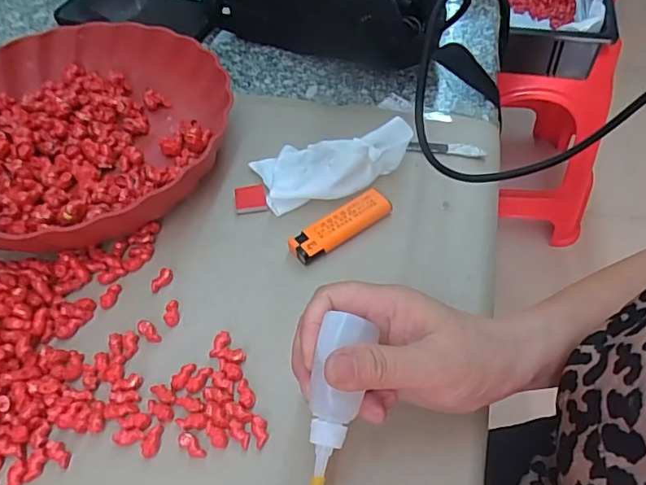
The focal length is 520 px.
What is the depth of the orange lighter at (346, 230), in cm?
38.7
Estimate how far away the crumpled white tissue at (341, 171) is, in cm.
41.2
